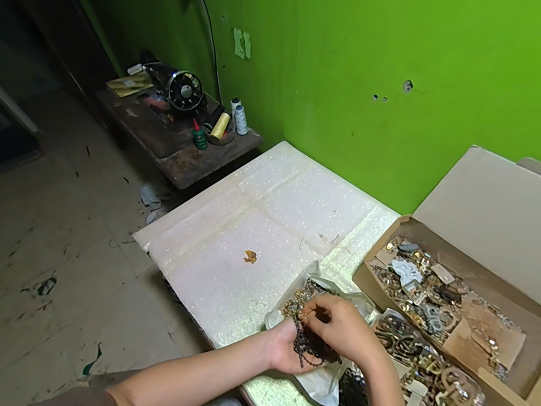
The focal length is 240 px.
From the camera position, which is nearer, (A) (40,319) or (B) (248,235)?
(B) (248,235)

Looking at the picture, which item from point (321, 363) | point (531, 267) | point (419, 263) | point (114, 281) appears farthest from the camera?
point (114, 281)

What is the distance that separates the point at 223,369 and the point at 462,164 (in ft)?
1.897

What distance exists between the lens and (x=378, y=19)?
1.542ft

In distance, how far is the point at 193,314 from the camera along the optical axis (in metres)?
0.553

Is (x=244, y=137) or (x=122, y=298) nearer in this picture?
(x=244, y=137)

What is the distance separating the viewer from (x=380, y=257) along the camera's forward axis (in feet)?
2.002

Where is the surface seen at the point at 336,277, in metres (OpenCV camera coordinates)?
(0.166, 0.188, 0.596)

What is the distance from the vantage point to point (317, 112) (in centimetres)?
72.2

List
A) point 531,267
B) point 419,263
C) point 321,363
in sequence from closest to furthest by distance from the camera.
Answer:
point 321,363 < point 531,267 < point 419,263

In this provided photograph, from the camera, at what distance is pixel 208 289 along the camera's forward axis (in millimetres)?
588

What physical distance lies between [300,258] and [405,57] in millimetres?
498

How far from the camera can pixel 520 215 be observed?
1.461 ft

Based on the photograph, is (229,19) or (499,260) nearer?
(499,260)

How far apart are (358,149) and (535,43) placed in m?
0.384

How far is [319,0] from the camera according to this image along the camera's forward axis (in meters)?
0.537

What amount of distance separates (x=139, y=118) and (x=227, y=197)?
1.962 feet

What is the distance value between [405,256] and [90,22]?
2194mm

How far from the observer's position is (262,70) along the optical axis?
2.669ft

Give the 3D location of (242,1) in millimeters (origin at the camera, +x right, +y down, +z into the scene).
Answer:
(-84, -597, 703)

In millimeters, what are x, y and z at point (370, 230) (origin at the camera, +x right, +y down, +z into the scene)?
(282, 78, 666)

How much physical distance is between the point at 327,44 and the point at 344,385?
2.422 feet

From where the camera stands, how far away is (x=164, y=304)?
4.049ft
